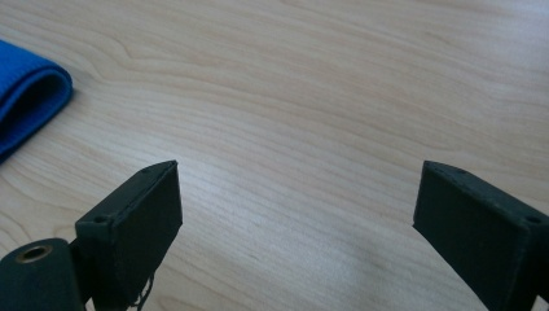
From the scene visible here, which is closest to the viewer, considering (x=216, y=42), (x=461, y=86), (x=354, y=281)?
(x=354, y=281)

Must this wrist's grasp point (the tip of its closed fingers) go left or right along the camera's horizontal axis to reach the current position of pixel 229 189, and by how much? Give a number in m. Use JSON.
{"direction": "left", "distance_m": 0.032}

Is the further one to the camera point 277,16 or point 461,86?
point 277,16

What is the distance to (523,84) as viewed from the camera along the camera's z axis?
174mm

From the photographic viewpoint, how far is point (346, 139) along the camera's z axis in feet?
0.526

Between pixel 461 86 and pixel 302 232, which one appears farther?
pixel 461 86

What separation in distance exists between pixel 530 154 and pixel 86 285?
20.1cm

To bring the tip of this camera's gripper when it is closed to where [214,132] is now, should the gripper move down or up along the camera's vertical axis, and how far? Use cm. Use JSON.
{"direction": "up", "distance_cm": 2.0}

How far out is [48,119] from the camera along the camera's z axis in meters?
0.178

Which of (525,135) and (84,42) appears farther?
(84,42)

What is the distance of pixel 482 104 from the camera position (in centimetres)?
16.8

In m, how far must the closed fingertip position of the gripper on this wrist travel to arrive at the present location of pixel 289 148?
0.048

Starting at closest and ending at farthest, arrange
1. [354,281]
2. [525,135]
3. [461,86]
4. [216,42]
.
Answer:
1. [354,281]
2. [525,135]
3. [461,86]
4. [216,42]

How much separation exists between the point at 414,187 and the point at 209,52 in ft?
0.532

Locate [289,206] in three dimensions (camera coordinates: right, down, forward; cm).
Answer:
(0.8, 2.6, 14.1)

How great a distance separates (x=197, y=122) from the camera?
0.172 m

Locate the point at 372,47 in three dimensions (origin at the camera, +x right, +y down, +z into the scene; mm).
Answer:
(70, -77, 199)

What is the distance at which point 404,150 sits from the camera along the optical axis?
15.4cm

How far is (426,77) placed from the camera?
0.596 ft

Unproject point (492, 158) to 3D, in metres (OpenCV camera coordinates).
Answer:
(0.117, 0.002, 0.149)

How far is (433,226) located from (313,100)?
0.359ft

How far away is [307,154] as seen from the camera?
156 millimetres

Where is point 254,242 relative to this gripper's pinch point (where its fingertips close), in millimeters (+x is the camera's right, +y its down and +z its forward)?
(-18, 35, 21)

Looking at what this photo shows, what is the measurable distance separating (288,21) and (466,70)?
13.0 centimetres

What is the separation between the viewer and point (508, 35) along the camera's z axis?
0.650 feet

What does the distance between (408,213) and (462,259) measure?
0.210ft
